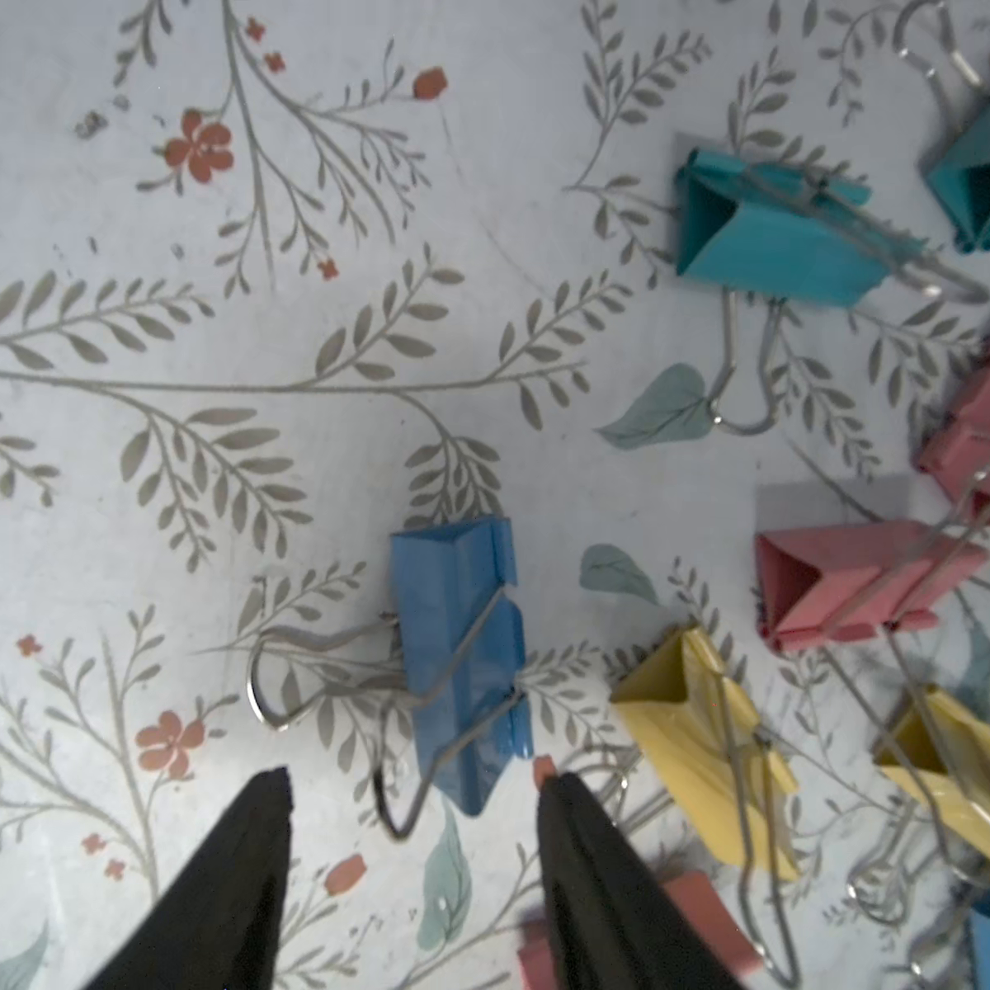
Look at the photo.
the pink clip at (822, 565) estimated length: 52 millimetres.
the blue binder clip at (779, 232) camera distance: 121 millimetres.
the blue binder clip at (779, 232) / the pink clip at (822, 565) distance: 71 millimetres.
